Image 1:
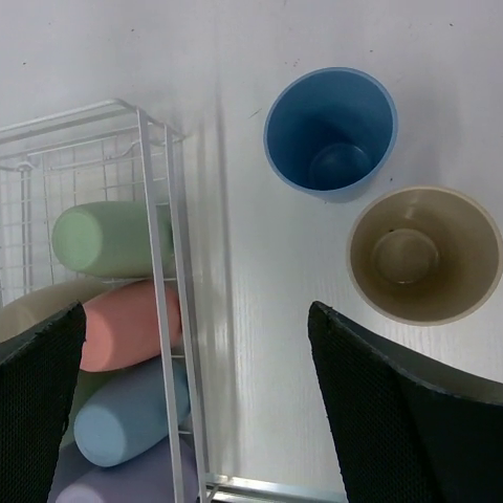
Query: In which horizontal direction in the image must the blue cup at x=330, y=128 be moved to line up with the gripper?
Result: Left
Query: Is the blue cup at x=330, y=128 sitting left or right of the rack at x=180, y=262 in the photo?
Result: Right
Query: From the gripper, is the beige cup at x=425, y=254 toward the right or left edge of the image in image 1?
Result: Right
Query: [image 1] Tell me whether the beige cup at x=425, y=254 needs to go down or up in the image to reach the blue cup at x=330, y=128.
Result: Up
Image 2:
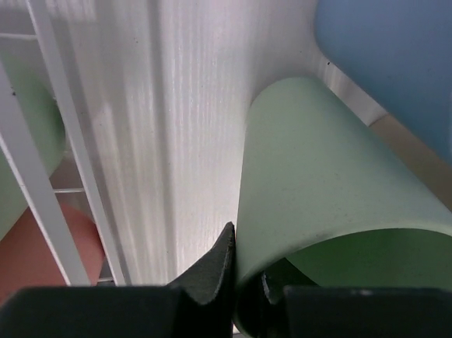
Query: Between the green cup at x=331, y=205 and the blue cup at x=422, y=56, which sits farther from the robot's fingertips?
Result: The blue cup
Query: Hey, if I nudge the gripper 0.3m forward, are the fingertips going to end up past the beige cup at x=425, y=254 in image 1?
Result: Yes
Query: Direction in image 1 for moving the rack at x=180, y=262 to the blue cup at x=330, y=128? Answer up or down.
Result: Up
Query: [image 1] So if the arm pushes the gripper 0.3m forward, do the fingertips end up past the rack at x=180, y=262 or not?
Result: Yes
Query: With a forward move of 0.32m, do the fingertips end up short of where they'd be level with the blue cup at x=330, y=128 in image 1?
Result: No
